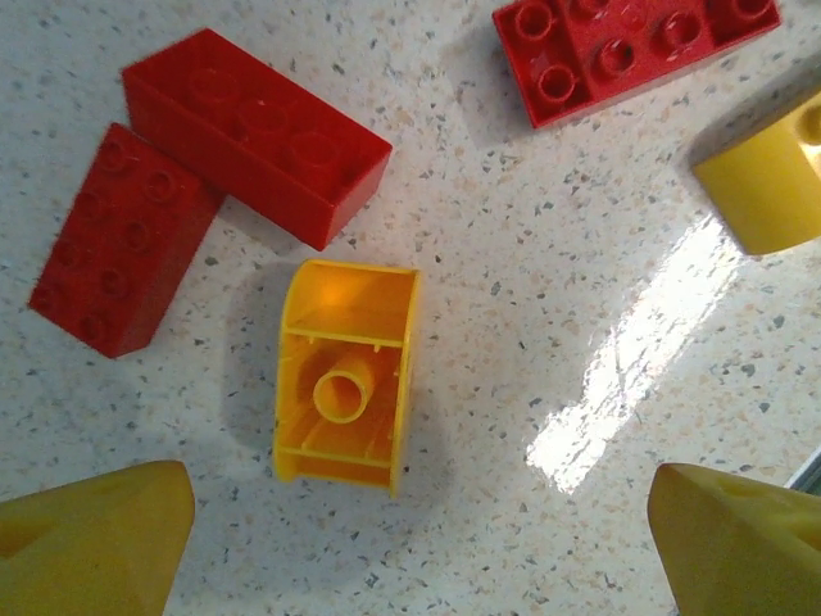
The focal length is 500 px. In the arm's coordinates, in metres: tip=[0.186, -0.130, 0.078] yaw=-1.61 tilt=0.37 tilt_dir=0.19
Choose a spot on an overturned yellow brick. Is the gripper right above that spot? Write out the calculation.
Overturned yellow brick: pixel (344, 375)
Going straight down, the gripper lands at: (437, 390)
Error right in the image ~ -0.021 m
Error up in the image ~ 0.014 m
Image right, in the arm's axes = (cos(yaw), sin(yaw)) = (cos(-1.61), sin(-1.61)) = (-0.039, -0.999)
Image up, in the arm's axes = (-sin(yaw), cos(yaw)) = (0.999, -0.039)
Move = error right * image right + error up * image up = -0.021 * (-0.039, -0.999) + 0.014 * (0.999, -0.039) = (0.015, 0.020) m
New position = tip + move = (0.186, -0.130) + (0.015, 0.020) = (0.201, -0.110) m
Length of the move = sqrt(0.015**2 + 0.020**2) = 0.025 m
Lined up (within 0.02 m)? 0.025 >= 0.02, so no
